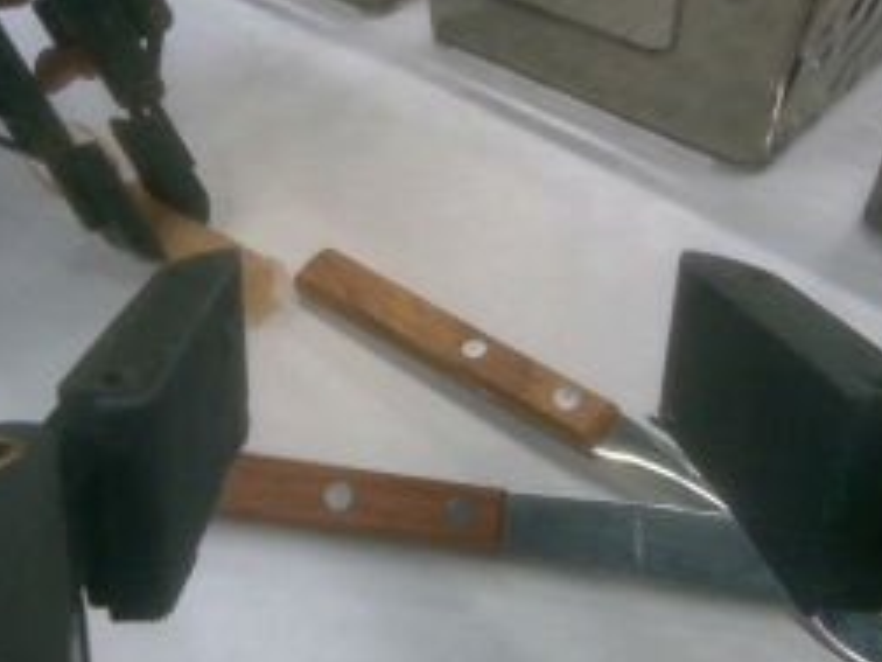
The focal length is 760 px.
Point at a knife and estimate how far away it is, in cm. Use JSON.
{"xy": [663, 541], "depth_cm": 15.6}
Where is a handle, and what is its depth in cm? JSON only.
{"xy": [565, 408], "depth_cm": 17.9}
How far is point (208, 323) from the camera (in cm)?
8.2
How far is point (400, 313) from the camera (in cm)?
20.7
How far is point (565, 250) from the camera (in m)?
0.230
